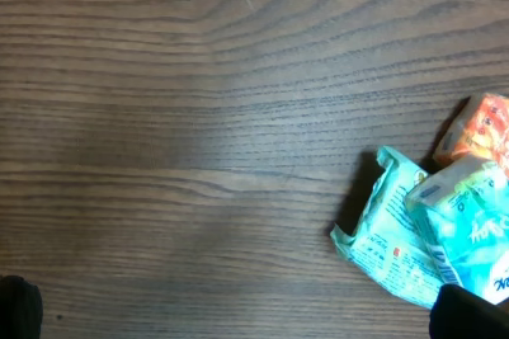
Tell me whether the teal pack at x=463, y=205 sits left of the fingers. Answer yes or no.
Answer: No.
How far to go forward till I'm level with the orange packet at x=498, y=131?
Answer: 6.4 in.
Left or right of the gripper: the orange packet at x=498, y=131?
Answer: Right.
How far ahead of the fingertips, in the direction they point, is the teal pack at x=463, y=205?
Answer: 4.5 in.
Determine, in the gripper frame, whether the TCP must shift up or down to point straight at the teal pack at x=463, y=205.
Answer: Down.
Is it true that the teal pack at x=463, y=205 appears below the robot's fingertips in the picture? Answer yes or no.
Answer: No.
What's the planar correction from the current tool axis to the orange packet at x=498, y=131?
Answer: Right: 6.4 in; down: 1.0 in.
